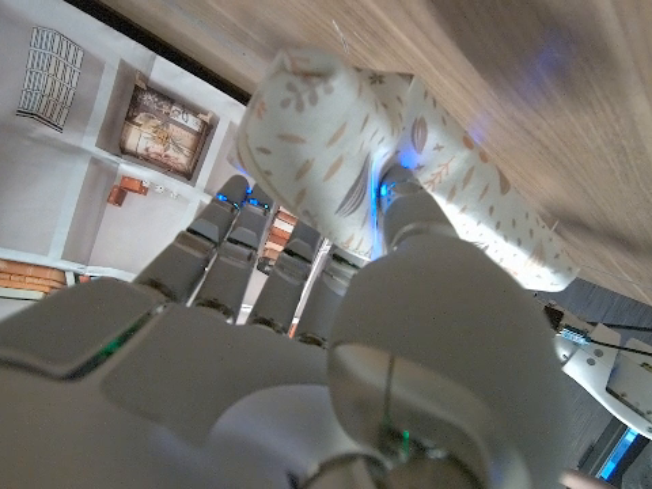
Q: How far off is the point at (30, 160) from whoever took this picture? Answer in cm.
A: 48.0
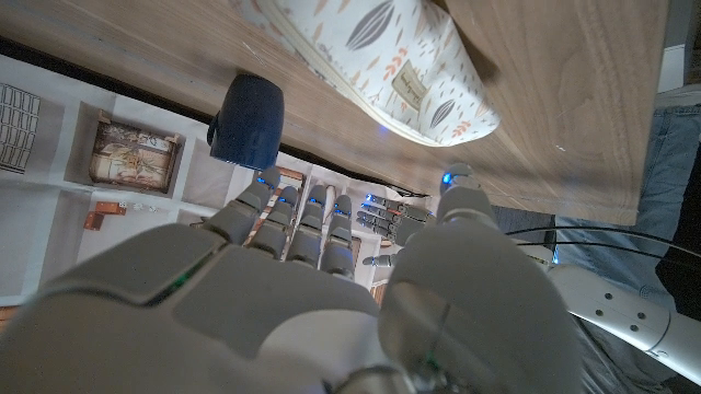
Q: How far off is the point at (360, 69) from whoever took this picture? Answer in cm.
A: 11.8
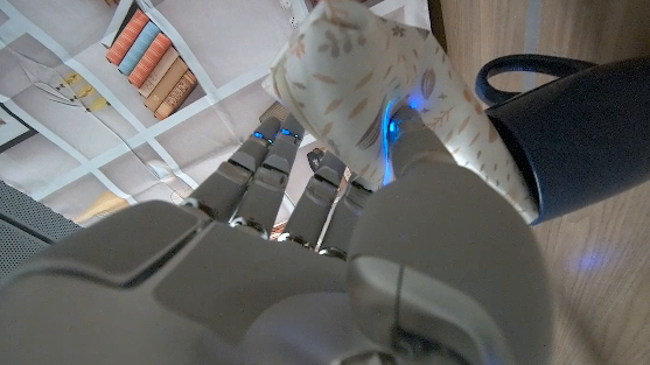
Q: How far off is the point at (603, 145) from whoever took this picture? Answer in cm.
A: 13.5
